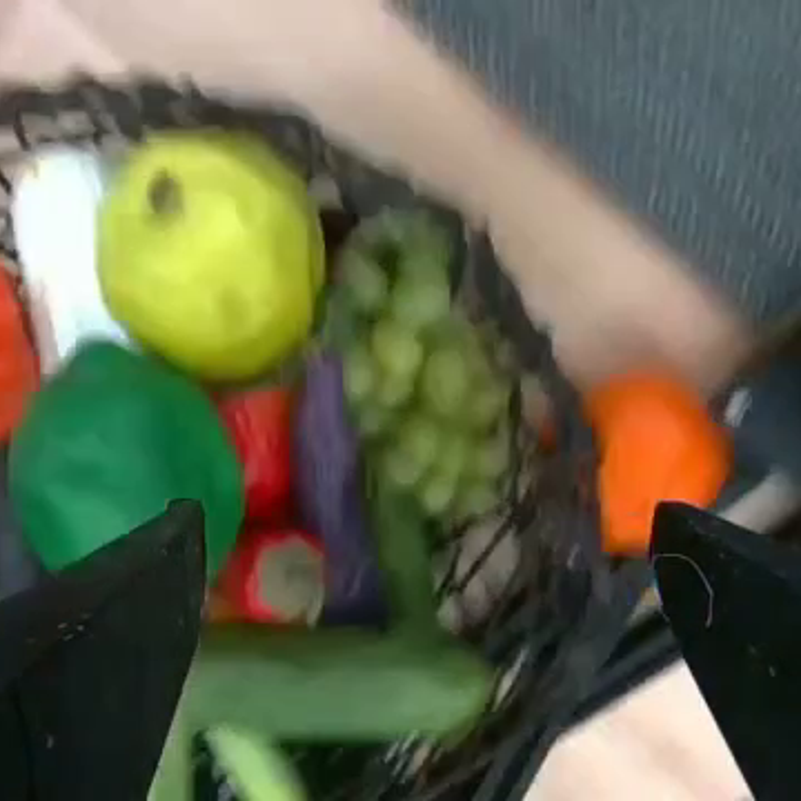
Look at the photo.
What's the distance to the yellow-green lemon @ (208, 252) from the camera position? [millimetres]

Around 203 millimetres.

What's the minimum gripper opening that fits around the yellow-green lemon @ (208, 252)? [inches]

About 2.6 inches.

